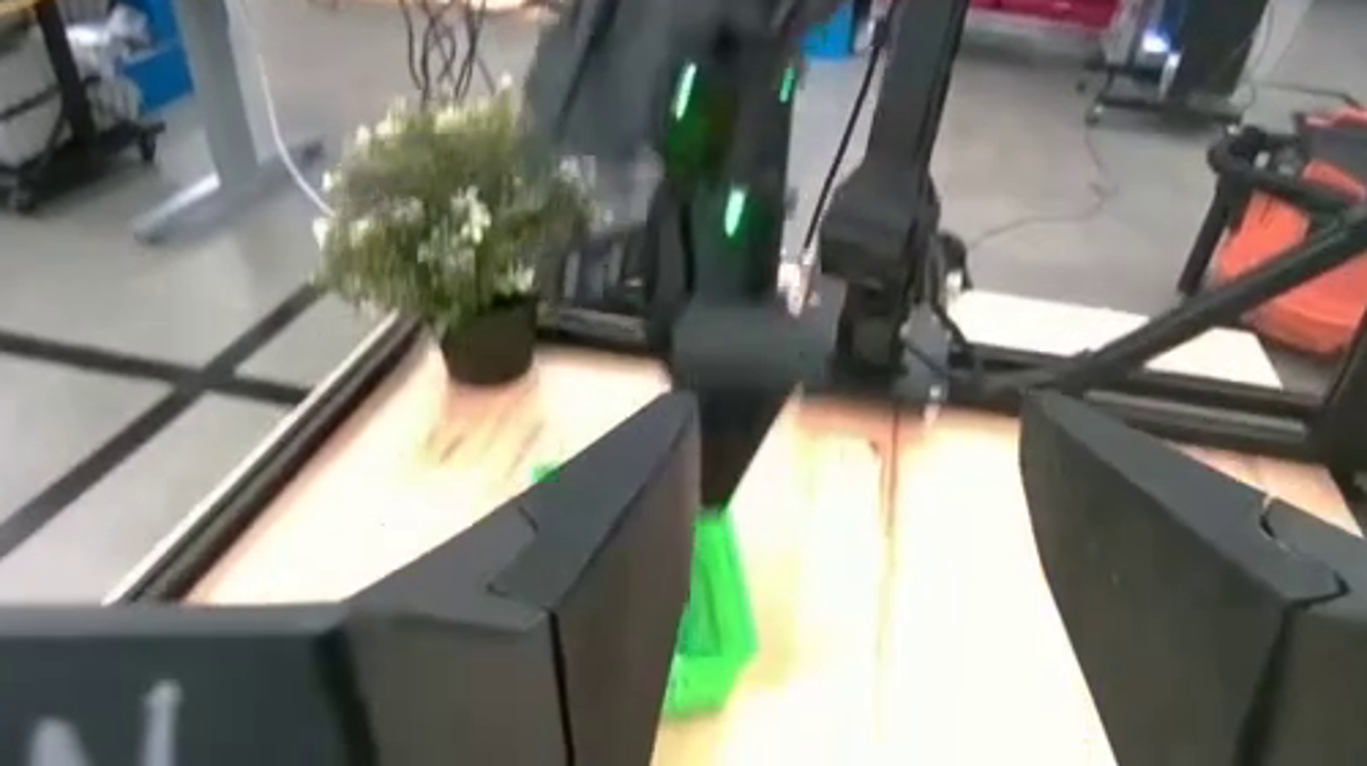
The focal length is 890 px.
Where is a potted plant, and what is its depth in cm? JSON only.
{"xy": [459, 205], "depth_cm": 56.1}
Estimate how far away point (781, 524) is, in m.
0.584
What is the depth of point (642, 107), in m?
0.322
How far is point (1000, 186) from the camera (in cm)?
313.1
